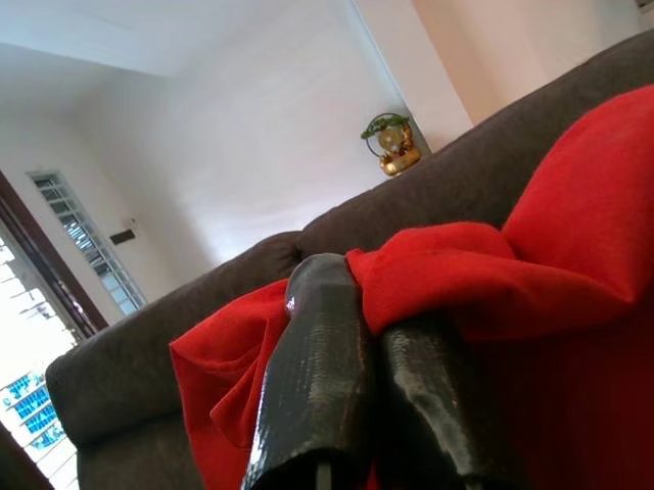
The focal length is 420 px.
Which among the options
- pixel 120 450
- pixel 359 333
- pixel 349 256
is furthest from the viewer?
pixel 120 450

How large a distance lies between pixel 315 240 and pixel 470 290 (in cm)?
66.0

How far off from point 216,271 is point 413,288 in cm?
79.2

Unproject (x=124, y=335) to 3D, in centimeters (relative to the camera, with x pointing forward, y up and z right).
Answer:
(85.0, -18.9, -42.6)

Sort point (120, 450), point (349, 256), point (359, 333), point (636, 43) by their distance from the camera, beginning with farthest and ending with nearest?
1. point (120, 450)
2. point (636, 43)
3. point (349, 256)
4. point (359, 333)

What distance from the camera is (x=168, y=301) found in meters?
0.84

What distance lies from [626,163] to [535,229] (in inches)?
0.73

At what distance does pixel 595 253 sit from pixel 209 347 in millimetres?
92

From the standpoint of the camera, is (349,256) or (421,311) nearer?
(421,311)

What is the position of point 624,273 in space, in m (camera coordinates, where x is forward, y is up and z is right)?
(0.064, -0.005, 0.046)

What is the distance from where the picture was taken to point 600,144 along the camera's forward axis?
8.0cm

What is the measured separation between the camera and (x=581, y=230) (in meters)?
0.07

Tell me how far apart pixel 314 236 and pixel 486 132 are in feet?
1.06

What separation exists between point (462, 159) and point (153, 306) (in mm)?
663

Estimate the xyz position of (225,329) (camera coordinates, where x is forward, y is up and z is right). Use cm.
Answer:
(10.7, -2.2, -2.7)

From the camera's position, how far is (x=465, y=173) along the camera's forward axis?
604 mm

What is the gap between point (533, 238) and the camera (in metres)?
0.08

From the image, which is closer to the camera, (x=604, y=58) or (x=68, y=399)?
(x=604, y=58)

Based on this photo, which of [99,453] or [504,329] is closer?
[504,329]

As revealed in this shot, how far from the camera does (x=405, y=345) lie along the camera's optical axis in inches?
2.24

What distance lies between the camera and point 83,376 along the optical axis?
87.2 centimetres

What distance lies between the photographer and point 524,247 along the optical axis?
8.2 centimetres

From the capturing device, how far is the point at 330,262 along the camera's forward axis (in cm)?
8.1
